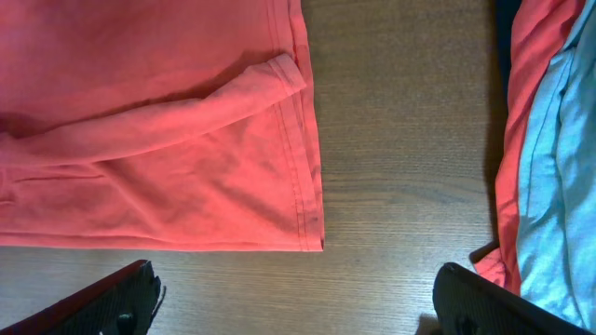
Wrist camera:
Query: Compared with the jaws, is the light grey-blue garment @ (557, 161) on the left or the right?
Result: right
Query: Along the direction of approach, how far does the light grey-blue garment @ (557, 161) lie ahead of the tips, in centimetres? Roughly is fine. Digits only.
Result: 13
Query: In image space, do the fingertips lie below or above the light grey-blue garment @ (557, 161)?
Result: below
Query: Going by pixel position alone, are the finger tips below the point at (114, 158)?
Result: yes
